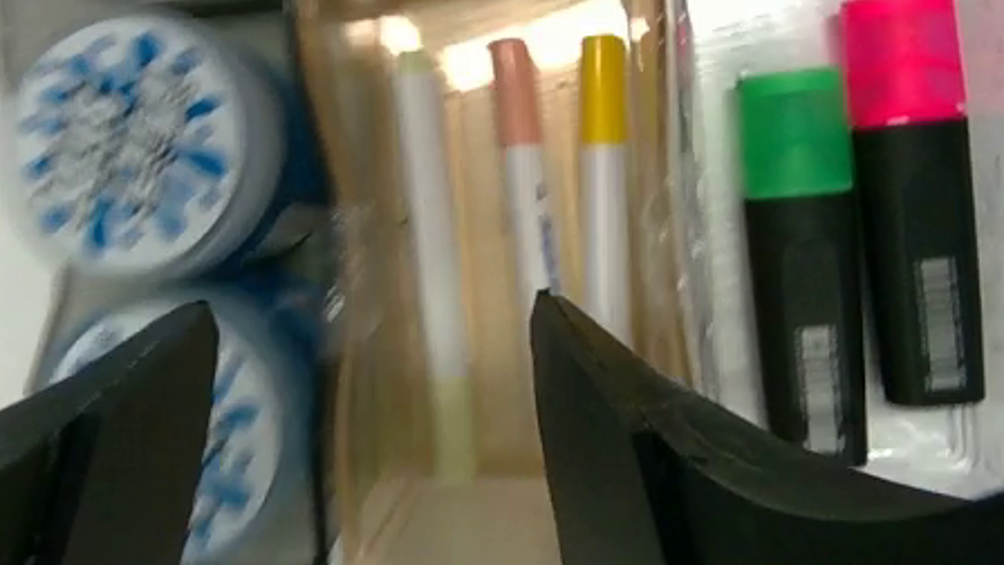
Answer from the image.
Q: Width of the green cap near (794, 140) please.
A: about 2.6 cm
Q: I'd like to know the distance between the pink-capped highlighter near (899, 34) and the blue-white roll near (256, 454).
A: about 18.5 cm
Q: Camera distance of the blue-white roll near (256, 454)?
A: about 19.4 cm
